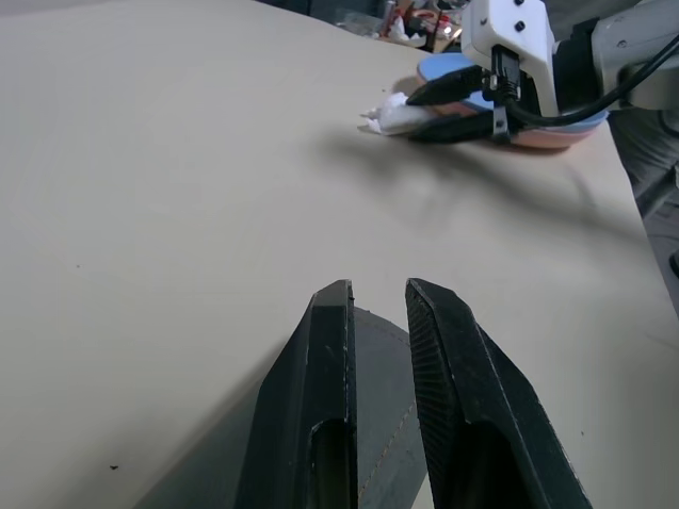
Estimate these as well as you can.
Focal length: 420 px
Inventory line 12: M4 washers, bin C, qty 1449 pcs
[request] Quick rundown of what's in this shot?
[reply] A mostly bare off-white table seen from a gripper camera, with black jaws in the foreground over a dark grey piece with a stitched line. At the upper right, a second robot gripper holds something white near a blue and pink dish-like item. Some clutter is visible past the far edge of the table.
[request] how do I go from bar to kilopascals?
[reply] Multiply the bar value by 100 to get kilopascals.
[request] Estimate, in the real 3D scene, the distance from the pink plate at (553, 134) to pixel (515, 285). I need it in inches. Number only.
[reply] 8.6
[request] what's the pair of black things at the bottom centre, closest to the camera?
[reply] Gripper jaws
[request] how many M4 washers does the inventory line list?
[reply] It lists 1449 pcs of M4 washers.
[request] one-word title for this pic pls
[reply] Tabletop
